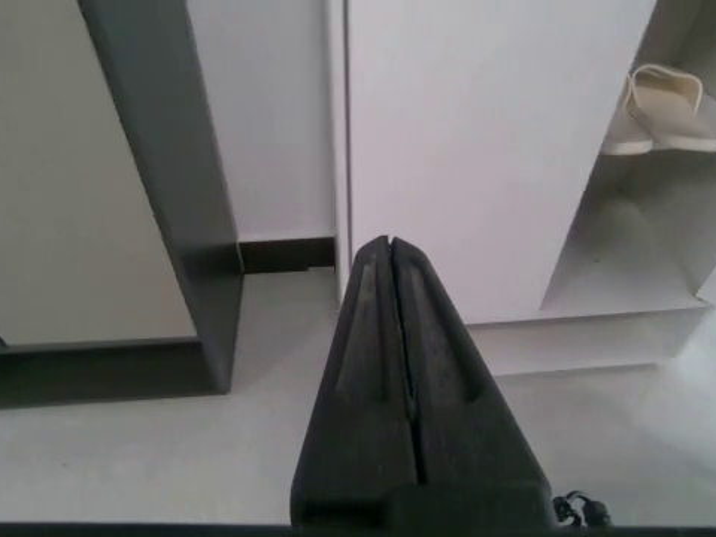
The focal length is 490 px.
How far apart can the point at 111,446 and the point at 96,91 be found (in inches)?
19.61

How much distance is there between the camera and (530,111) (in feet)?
1.498

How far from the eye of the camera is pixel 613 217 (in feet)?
2.636

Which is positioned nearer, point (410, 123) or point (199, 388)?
point (410, 123)

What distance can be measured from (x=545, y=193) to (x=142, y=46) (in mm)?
431

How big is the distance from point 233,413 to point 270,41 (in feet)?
1.744

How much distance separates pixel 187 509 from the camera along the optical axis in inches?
24.32

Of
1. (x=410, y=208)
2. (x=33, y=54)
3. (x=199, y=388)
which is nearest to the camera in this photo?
(x=33, y=54)

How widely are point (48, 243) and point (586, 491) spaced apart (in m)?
0.718

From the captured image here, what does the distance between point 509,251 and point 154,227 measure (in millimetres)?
399

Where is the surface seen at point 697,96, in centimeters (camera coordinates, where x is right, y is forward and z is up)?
(41.3, 59.6, 20.9)

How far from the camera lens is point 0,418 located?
70.1 centimetres

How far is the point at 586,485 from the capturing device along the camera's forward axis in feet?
2.115

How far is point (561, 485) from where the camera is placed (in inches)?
25.24

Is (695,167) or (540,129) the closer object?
(540,129)

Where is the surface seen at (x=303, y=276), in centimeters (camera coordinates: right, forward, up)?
(-10.1, 90.1, -1.6)

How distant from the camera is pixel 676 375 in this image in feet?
2.511

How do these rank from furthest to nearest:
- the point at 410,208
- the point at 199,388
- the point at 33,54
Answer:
the point at 199,388 → the point at 410,208 → the point at 33,54

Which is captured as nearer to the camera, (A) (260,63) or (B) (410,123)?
(B) (410,123)

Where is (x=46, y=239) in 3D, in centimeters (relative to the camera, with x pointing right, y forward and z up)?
(-32.6, 50.3, 3.0)

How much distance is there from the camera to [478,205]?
20.73 inches

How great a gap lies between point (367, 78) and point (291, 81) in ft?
1.056

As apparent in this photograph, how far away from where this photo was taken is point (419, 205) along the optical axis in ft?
1.704
